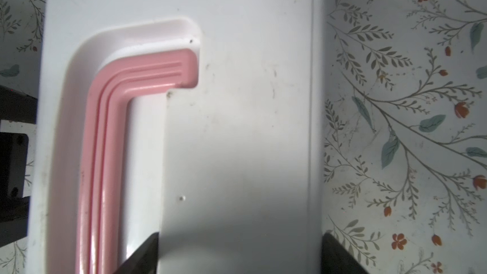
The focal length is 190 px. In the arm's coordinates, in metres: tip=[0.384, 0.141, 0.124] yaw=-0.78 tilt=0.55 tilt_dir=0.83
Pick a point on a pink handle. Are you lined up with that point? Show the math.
Pink handle: at (137, 76)
Where the gripper would land: (240, 245)
Error right in the picture ≈ -0.049 m
Error up in the picture ≈ 0.077 m
Picture right, in the arm's axes = (cos(yaw), sin(yaw)) = (cos(-0.78), sin(-0.78)) = (0.711, -0.703)
Picture up, in the arm's axes = (-sin(yaw), cos(yaw)) = (0.703, 0.711)
Move = error right × picture right + error up × picture up = -0.049 × (0.711, -0.703) + 0.077 × (0.703, 0.711) = (0.019, 0.089) m
Target = tip + move = (0.384, 0.141) + (0.019, 0.089) = (0.403, 0.230) m
Distance to move = √(0.019² + 0.089²) = 0.091 m
Lined up (within 0.02 m)? 0.091 ≥ 0.02, so no
